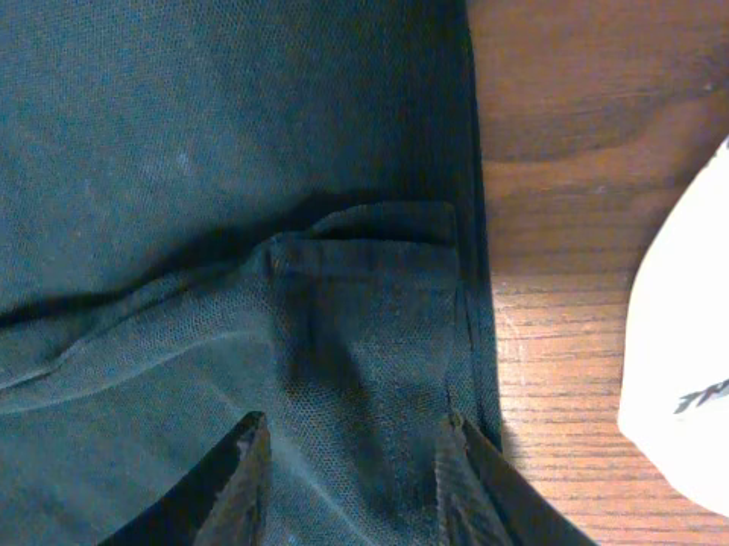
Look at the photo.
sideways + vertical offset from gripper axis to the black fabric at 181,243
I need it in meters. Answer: It's 0.048 meters left and 0.022 meters up in the gripper's frame.
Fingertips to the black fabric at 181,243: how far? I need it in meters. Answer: Distance is 0.076 meters.
